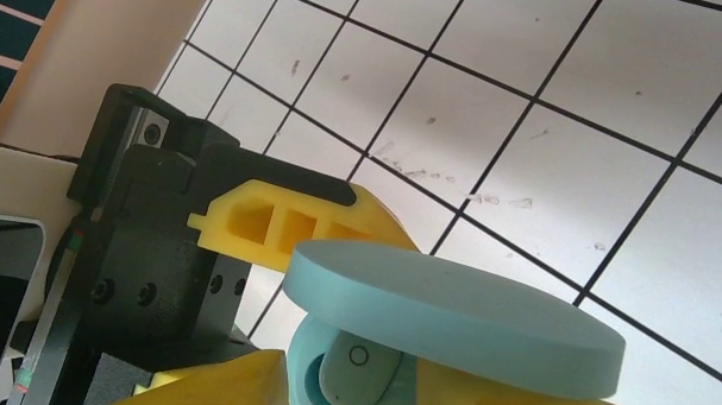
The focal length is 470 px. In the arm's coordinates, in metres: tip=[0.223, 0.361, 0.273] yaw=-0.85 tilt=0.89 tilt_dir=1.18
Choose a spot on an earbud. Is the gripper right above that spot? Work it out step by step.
Earbud: at (358, 366)
Spot straight below the gripper: (355, 371)
Error right in the image ≈ 0.001 m
Error up in the image ≈ 0.001 m
Image right, in the arm's axes = (cos(yaw), sin(yaw)) = (cos(-0.85), sin(-0.85)) = (0.660, -0.751)
Image up, in the arm's axes = (-sin(yaw), cos(yaw)) = (0.751, 0.660)
Move = error right × image right + error up × image up = 0.001 × (0.660, -0.751) + 0.001 × (0.751, 0.660) = (0.001, 0.000) m
Target = tip + move = (0.223, 0.361) + (0.001, 0.000) = (0.224, 0.361) m
Distance to move = √(0.001² + 0.000²) = 0.001 m
Lined up (within 0.02 m)? 0.001 < 0.02, so yes
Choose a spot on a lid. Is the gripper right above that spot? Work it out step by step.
Lid: at (449, 312)
Spot straight below the gripper: (355, 371)
Error right in the image ≈ 0.028 m
Error up in the image ≈ 0.009 m
Image right, in the arm's axes = (cos(yaw), sin(yaw)) = (cos(-0.85), sin(-0.85)) = (0.660, -0.751)
Image up, in the arm's axes = (-sin(yaw), cos(yaw)) = (0.751, 0.660)
Move = error right × image right + error up × image up = 0.028 × (0.660, -0.751) + 0.009 × (0.751, 0.660) = (0.025, -0.015) m
Target = tip + move = (0.223, 0.361) + (0.025, -0.015) = (0.248, 0.346) m
Distance to move = √(0.025² + (-0.015)²) = 0.029 m
Lined up (within 0.02 m)? 0.029 ≥ 0.02, so no
